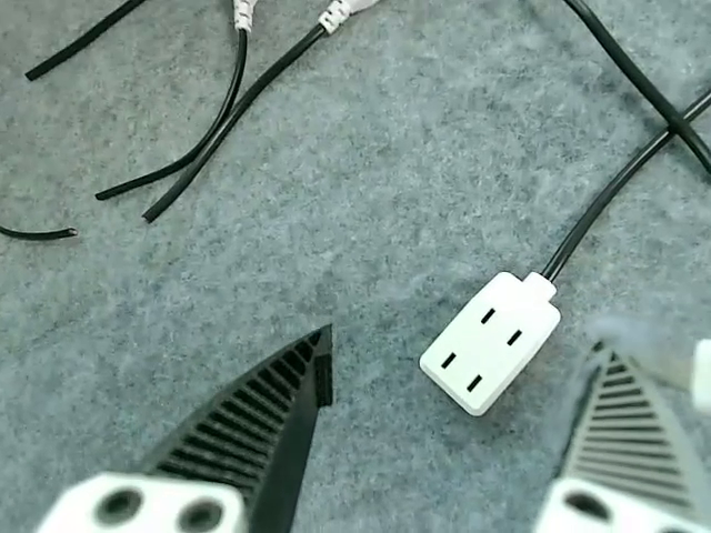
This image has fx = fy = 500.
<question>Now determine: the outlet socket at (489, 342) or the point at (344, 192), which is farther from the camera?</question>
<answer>The point at (344, 192)</answer>
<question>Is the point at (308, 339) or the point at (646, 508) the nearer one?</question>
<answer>The point at (646, 508)</answer>
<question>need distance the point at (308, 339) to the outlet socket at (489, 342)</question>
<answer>8.2 centimetres</answer>
